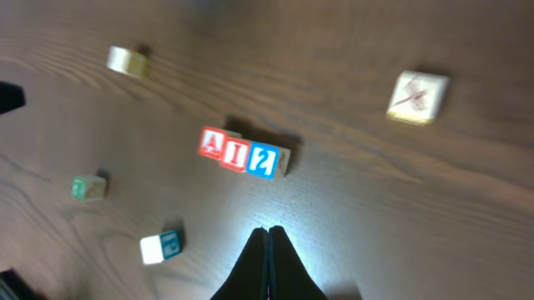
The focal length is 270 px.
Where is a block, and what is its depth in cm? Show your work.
Position in the image: (160, 246)
Edges: (157, 235), (164, 260)
Apparent size = sqrt((164 - 157)^2 + (260 - 235)^2) = 26 px
True size: about 2.9 cm
Distance from the camera = focal length * true size / apparent size = 270 * 2.9 / 26 = 30.1 cm
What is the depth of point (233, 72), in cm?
31.0
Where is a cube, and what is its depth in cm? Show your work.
Position in the image: (89, 186)
Edges: (89, 176), (89, 200)
Apparent size = 200 - 176 = 24 px
True size: about 3.5 cm
Distance from the camera = focal length * true size / apparent size = 270 * 3.5 / 24 = 39.4 cm
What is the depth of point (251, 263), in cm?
6.9
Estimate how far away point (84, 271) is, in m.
0.417
